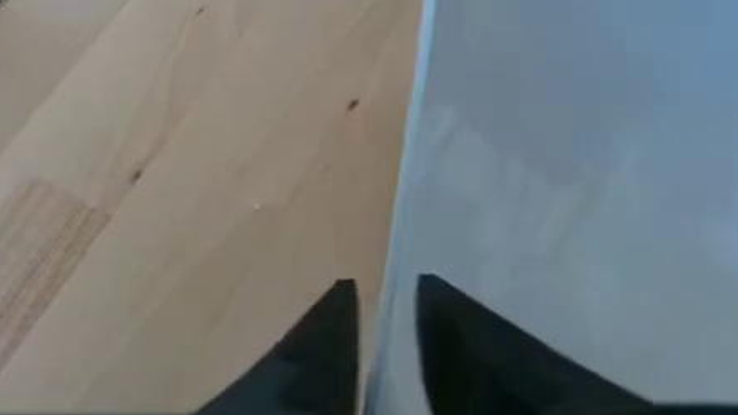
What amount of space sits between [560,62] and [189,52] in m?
0.13

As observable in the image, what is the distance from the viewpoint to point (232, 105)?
0.594ft

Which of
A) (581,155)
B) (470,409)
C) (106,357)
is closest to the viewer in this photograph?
(470,409)

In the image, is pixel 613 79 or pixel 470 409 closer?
pixel 470 409

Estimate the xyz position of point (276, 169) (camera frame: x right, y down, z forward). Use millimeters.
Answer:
(-30, -12, 173)

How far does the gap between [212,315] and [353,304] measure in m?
0.08

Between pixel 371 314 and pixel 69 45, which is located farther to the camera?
pixel 69 45

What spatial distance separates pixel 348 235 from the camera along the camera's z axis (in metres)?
0.17

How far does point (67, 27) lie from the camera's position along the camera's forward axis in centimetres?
19.1

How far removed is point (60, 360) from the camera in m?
0.15

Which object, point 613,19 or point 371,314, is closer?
point 371,314

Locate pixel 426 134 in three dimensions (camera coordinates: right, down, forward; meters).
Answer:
(0.018, -0.023, 0.177)

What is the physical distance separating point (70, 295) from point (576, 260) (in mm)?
150

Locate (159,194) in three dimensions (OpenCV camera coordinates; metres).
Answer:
(-0.066, -0.004, 0.168)

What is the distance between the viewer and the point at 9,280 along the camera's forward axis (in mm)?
156

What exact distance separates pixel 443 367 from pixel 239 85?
130mm

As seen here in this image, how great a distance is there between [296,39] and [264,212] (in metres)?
0.07

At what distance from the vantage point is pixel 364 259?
163 millimetres

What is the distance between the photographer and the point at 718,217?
0.17 m

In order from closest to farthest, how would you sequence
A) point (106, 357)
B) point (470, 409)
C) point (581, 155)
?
point (470, 409) → point (106, 357) → point (581, 155)

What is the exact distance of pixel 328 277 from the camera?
0.526 ft

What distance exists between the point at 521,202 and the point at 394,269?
0.146 ft

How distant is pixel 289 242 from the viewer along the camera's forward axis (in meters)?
0.16
